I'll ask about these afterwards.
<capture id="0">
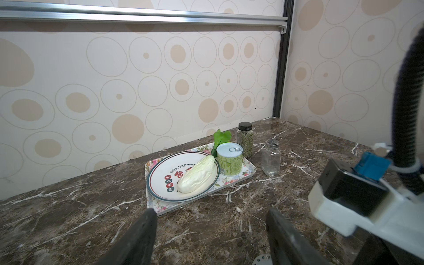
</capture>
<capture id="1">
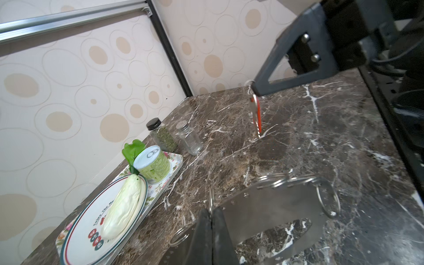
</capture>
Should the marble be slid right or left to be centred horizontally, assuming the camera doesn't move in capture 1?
left
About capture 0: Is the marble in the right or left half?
left
